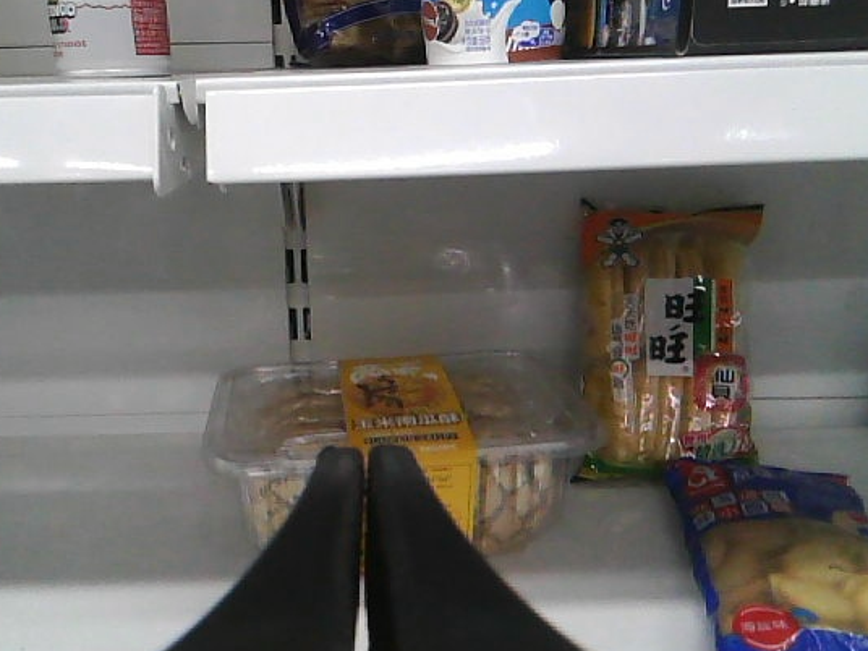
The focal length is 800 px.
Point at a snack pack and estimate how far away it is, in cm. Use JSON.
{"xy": [664, 363], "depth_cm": 57.6}
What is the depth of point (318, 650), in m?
0.067
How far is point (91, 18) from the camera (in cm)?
34.9
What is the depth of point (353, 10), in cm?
47.9
